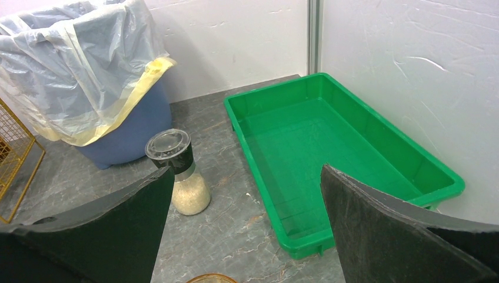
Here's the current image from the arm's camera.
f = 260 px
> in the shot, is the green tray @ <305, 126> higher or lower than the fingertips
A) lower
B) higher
B)
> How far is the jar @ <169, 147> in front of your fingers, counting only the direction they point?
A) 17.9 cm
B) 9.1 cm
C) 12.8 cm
C)
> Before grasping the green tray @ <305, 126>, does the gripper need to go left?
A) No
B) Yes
A)
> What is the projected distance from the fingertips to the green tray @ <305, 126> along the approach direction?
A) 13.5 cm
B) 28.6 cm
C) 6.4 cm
B)
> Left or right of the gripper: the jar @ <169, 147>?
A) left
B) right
A)
